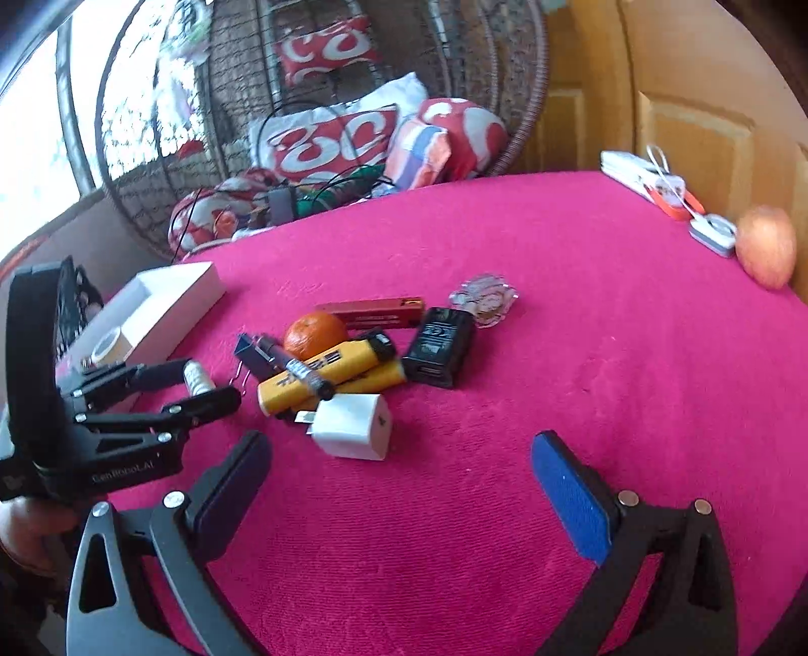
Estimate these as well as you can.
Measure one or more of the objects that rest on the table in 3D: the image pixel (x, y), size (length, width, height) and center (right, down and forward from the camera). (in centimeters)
- black power adapter: [439, 349], [4.3, 2.8, 2.0], [2.2, 1.3, 17.2] cm

